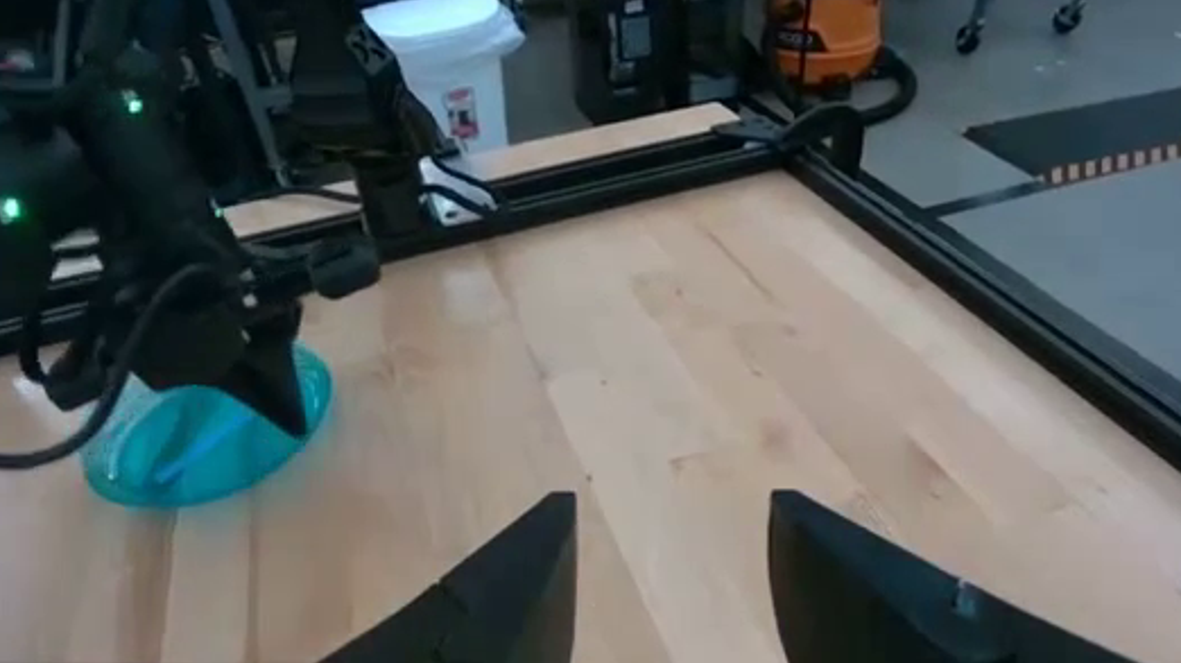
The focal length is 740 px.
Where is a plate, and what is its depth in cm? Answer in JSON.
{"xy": [211, 435], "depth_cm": 44.9}
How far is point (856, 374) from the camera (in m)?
0.474
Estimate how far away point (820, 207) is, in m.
0.640
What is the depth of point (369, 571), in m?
0.387
